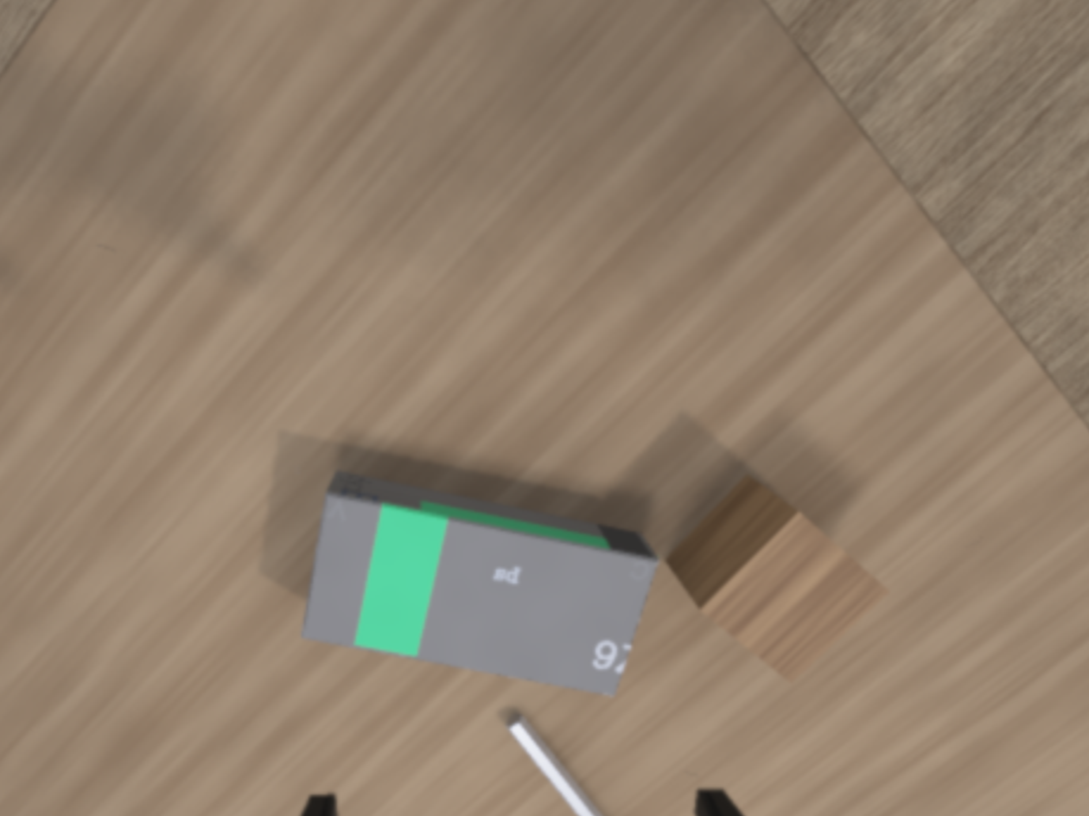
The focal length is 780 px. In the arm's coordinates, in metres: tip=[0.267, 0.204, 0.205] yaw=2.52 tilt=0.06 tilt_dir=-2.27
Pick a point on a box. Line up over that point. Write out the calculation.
Box: at (475, 584)
Going straight down, the gripper lands at: (484, 556)
Gap right in the image ≈ -0.002 m
Gap up in the image ≈ -0.009 m
Image right, in the arm's axes = (cos(yaw), sin(yaw)) = (cos(2.52), sin(2.52)) = (-0.813, 0.582)
Image up, in the arm's axes = (-sin(yaw), cos(yaw)) = (-0.582, -0.813)
Move = gap right × image right + gap up × image up = -0.002 × (-0.813, 0.582) + (-0.009) × (-0.582, -0.813) = (0.007, 0.006) m
Target = tip + move = (0.267, 0.204) + (0.007, 0.006) = (0.274, 0.210) m
Length of the move = √(0.007² + 0.006²) = 0.009 m
Lined up before moving (within 0.02 m)? 0.009 < 0.02, so yes
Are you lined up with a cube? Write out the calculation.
Cube: at (772, 579)
Going straight down, the gripper lands at: (484, 556)
Gap right in the image ≈ 0.080 m
Gap up in the image ≈ -0.003 m
Image right, in the arm's axes = (cos(yaw), sin(yaw)) = (cos(2.52), sin(2.52)) = (-0.813, 0.582)
Image up, in the arm's axes = (-sin(yaw), cos(yaw)) = (-0.582, -0.813)
Move = gap right × image right + gap up × image up = 0.080 × (-0.813, 0.582) + (-0.003) × (-0.582, -0.813) = (-0.063, 0.049) m
Target = tip + move = (0.267, 0.204) + (-0.063, 0.049) = (0.204, 0.253) m
Length of the move = √((-0.063)² + 0.049²) = 0.080 m
Lined up (within 0.02 m)? 0.080 ≥ 0.02, so no
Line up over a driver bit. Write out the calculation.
Driver bit: at (568, 788)
Going straight down, the gripper lands at: (484, 556)
Gap right in the image ≈ 0.032 m
Gap up in the image ≈ -0.096 m
Image right, in the arm's axes = (cos(yaw), sin(yaw)) = (cos(2.52), sin(2.52)) = (-0.813, 0.582)
Image up, in the arm's axes = (-sin(yaw), cos(yaw)) = (-0.582, -0.813)
Move = gap right × image right + gap up × image up = 0.032 × (-0.813, 0.582) + (-0.096) × (-0.582, -0.813) = (0.030, 0.097) m
Target = tip + move = (0.267, 0.204) + (0.030, 0.097) = (0.297, 0.301) m
Length of the move = √(0.030² + 0.097²) = 0.102 m
Lined up before moving (within 0.02 m)? 0.102 ≥ 0.02, so no
